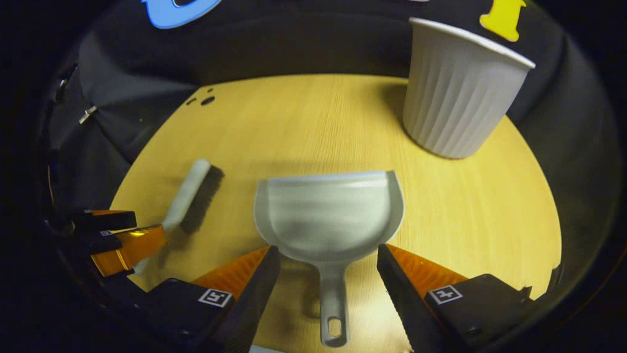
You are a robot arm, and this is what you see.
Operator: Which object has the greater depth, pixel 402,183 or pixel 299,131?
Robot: That would be pixel 299,131.
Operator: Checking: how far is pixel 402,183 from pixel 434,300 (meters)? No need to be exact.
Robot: Close to 0.23 metres.
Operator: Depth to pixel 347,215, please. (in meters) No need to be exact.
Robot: I'd say 0.24 metres.
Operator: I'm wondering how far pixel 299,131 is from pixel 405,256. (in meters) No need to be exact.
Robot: Roughly 0.31 metres in a straight line.
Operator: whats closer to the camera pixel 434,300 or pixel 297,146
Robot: Pixel 434,300 is closer to the camera.
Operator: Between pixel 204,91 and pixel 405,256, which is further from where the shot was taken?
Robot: Probably pixel 204,91.
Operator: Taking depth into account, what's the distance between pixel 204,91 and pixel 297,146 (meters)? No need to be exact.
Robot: Around 0.51 metres, point to point.
